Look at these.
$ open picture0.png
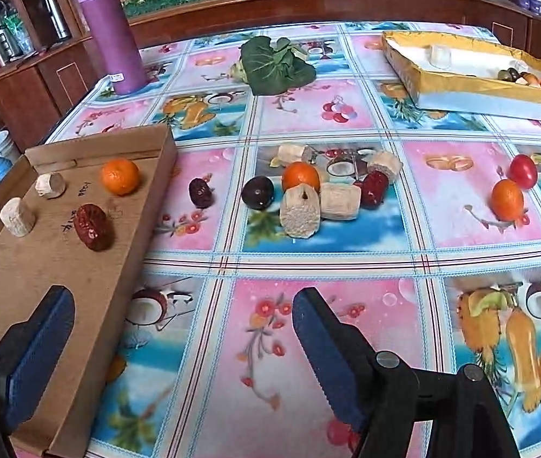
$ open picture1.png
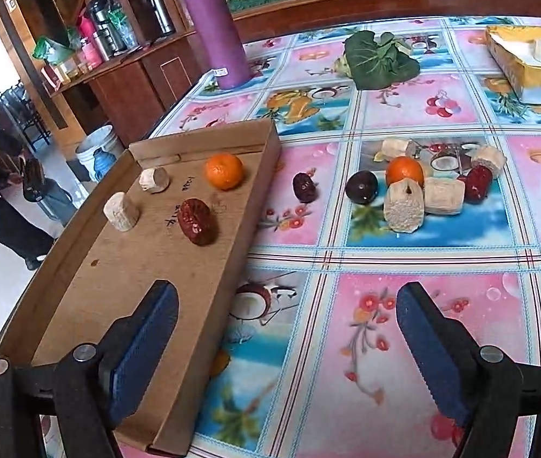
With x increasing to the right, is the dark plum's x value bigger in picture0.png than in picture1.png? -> no
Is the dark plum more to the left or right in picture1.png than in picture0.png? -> right
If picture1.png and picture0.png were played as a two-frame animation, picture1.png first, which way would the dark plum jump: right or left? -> left
